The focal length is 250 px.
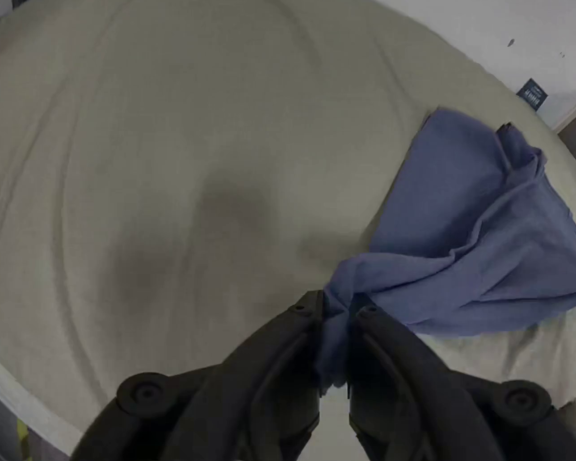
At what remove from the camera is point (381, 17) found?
47.3 cm

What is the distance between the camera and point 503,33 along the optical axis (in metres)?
0.54

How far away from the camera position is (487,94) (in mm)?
459

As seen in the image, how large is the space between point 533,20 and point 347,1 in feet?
2.85

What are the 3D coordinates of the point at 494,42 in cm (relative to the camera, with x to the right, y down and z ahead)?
(82.7, -75.9, 58.9)

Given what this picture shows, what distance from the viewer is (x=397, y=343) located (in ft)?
0.23

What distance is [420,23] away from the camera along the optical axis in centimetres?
65.1

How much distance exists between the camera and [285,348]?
0.08 meters

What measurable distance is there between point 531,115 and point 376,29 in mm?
860

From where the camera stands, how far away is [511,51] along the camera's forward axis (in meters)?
0.58

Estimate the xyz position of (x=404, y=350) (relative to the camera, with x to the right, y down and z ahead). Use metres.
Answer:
(0.033, 0.038, 0.067)

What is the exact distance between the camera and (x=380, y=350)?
0.07 meters

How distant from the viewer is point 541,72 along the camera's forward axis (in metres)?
0.58

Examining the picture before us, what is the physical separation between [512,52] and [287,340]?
4.319 ft

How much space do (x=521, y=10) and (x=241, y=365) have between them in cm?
130.7

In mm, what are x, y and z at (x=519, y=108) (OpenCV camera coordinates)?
(812, -412, 561)
